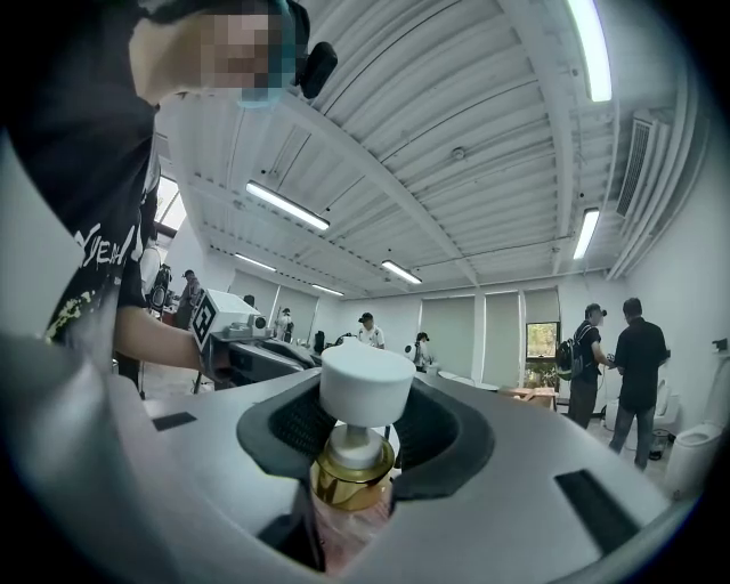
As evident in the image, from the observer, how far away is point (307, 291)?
17.366 ft

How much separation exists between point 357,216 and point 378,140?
4.195 feet

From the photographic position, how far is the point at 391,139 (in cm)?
137.2

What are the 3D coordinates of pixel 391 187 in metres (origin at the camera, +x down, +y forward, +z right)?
(-1.160, 1.791, 0.286)

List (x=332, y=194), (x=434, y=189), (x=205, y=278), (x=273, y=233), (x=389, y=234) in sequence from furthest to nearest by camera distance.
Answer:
(x=205, y=278)
(x=273, y=233)
(x=389, y=234)
(x=332, y=194)
(x=434, y=189)

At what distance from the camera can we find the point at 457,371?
3731 millimetres

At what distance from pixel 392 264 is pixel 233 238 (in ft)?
14.390

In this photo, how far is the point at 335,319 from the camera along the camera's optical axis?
549.2cm

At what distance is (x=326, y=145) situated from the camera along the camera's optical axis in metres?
1.506

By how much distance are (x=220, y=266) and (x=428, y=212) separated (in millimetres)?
6116

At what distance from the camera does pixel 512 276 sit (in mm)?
3155

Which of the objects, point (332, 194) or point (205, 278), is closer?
point (332, 194)

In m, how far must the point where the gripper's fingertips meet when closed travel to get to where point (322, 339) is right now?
5.555

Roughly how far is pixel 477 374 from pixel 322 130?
4956mm

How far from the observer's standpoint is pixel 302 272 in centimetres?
517.0

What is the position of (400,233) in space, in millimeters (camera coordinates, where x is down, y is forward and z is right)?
(-969, 2870, 591)

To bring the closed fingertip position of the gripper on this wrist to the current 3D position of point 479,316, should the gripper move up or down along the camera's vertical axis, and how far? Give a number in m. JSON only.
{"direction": "down", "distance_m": 0.604}

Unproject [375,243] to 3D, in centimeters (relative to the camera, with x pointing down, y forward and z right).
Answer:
(-90.7, 334.5, 18.1)

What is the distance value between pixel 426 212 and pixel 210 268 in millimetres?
6310

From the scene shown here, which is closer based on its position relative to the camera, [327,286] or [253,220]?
[253,220]

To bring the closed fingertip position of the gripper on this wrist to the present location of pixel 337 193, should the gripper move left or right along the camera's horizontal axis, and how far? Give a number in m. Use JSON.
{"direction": "left", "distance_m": 0.405}

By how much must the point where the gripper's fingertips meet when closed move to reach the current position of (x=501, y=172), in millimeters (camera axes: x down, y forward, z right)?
(-1301, 1248, 1447)

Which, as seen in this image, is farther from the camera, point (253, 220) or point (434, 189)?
point (253, 220)

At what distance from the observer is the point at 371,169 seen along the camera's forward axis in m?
1.595

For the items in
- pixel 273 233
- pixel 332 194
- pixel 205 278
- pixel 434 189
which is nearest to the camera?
pixel 434 189

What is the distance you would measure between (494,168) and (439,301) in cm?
373.9

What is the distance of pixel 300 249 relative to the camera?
414.1 centimetres
